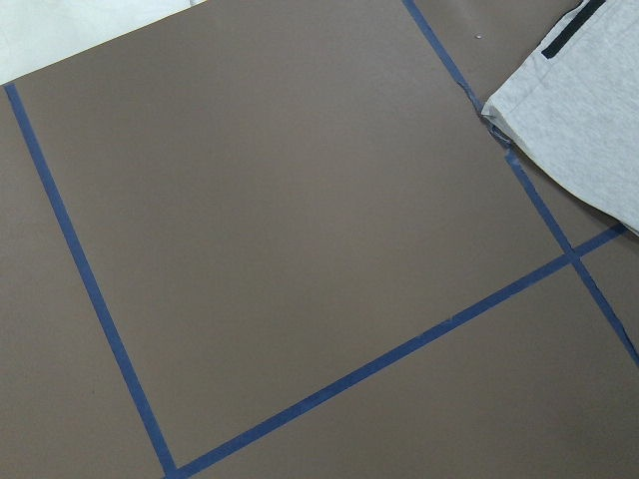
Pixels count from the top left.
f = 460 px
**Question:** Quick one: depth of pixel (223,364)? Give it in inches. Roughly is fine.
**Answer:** 16

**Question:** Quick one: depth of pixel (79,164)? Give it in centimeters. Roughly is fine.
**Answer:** 44

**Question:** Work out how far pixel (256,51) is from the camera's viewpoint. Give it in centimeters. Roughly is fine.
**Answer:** 47

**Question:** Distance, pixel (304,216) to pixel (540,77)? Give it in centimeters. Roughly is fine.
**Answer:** 28

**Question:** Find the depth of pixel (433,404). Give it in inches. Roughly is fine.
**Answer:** 16

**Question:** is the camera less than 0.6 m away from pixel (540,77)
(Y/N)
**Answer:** Y

